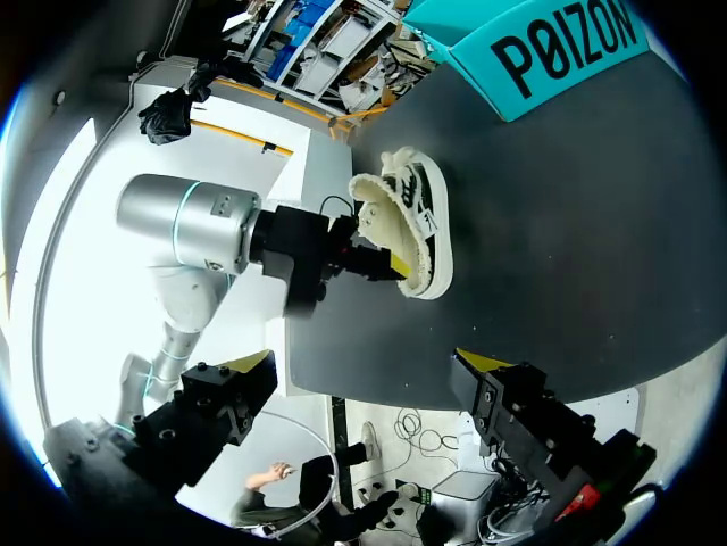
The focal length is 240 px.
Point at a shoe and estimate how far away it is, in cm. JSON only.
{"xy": [404, 209], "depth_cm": 28.3}
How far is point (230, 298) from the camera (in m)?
1.390
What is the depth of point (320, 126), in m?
2.096
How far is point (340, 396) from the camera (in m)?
0.474
